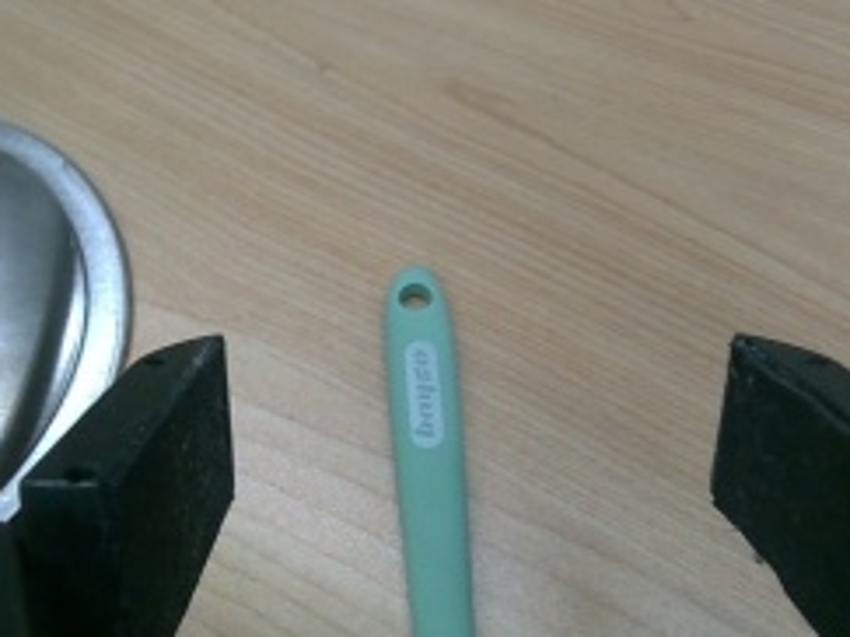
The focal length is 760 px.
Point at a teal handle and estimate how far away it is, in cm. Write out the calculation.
Location: (425, 411)
Edge pixels: (402, 514), (468, 508)
Size in the image = √((468 - 402)² + (514 - 508)²) = 66 px
Actual size ≈ 1.3 cm
Distance = focal length · actual size / size in the image = 760 · 1.3 / 66 = 15.0 cm
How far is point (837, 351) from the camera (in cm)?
17.1
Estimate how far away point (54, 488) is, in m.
0.064
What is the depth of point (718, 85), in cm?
20.8
